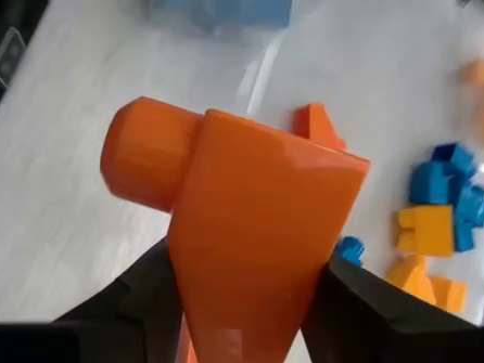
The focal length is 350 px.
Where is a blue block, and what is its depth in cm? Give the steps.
Position in the image: (429, 185)
Opposite edges: (429, 161), (429, 203)
Span in the image = 203 - 161 = 42 px
Physical span ≈ 5.8 cm
Distance = focal length × physical span / span in the image = 350 × 5.8 / 42 = 48.3 cm
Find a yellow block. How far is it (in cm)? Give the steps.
Position in the image: (424, 220)
Opposite edges: (425, 206), (425, 255)
Span in the image = 255 - 206 = 49 px
Physical span ≈ 6.2 cm
Distance = focal length × physical span / span in the image = 350 × 6.2 / 49 = 44.3 cm
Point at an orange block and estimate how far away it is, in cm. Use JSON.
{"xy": [260, 188], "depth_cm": 7.9}
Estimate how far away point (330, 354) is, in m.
0.078
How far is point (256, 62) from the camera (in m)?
0.415
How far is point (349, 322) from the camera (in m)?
0.070
